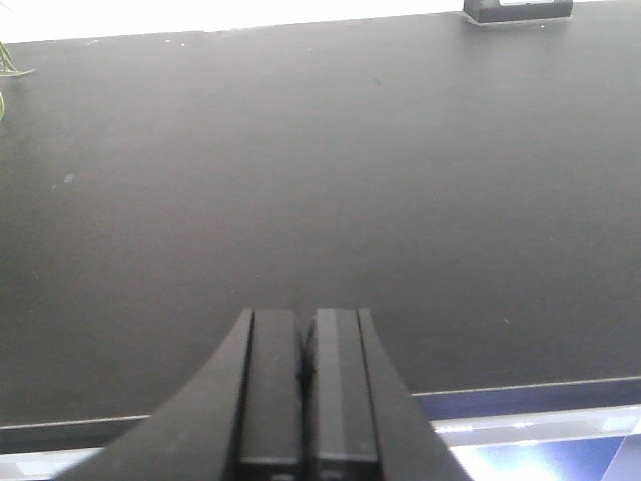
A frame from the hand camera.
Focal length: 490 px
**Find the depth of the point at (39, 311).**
Roughly 32.8cm.

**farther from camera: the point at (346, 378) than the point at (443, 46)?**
No.

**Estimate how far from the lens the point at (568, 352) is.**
Roughly 26.4cm.

